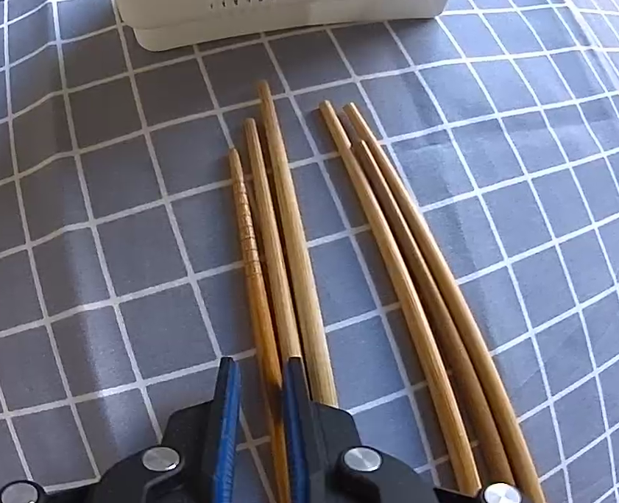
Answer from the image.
> Distance of pixel column 59, row 469 relative to pixel column 538, row 140?
a) 21.8 cm
b) 12.4 cm
a)
> Quick one: depth of pixel column 538, row 140?
a) 16.9 cm
b) 8.0 cm
c) 35.6 cm
d) 75.1 cm
a)
> Pixel column 296, row 73 is less than 11 cm from camera, true?
a) No
b) Yes
a)
> Estimate the true distance between pixel column 583, row 427 and pixel column 296, row 73.
a) 17.6 cm
b) 33.1 cm
a)
